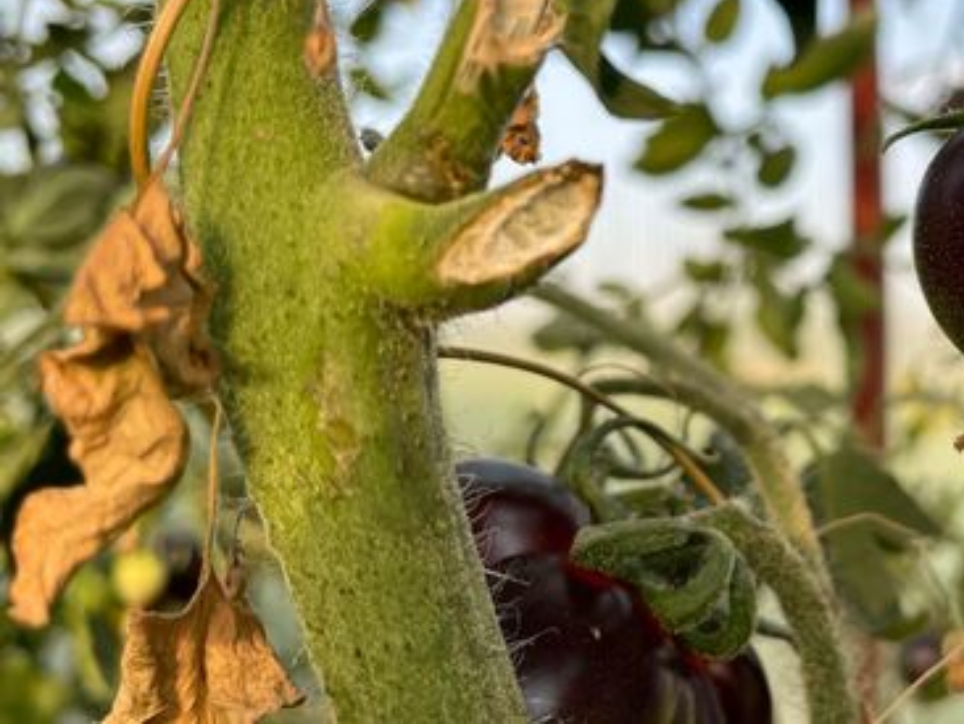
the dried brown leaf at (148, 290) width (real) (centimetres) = 3
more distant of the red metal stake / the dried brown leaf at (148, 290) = red metal stake
